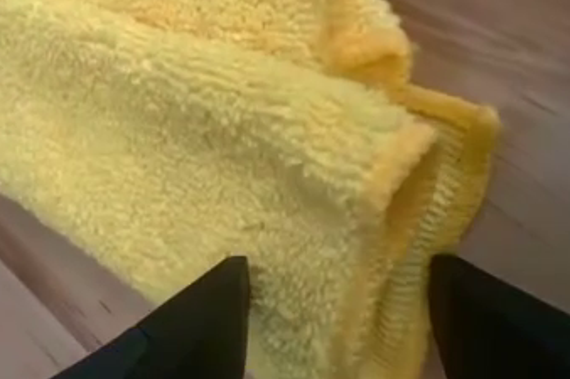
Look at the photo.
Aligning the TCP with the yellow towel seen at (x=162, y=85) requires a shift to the left.
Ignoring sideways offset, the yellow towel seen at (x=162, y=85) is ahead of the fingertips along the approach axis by 3 cm.
